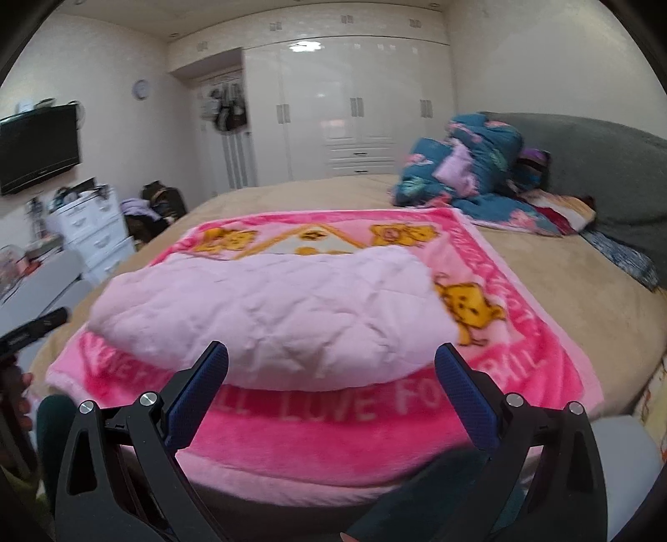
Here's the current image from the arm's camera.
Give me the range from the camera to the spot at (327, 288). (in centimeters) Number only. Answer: 34
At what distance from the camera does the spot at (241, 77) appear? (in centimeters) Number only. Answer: 254
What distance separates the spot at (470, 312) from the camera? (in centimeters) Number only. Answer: 40
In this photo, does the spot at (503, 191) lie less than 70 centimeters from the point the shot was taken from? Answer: Nope.
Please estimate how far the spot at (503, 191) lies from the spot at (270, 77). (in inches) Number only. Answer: 102
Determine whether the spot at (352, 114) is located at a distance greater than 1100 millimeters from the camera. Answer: Yep.
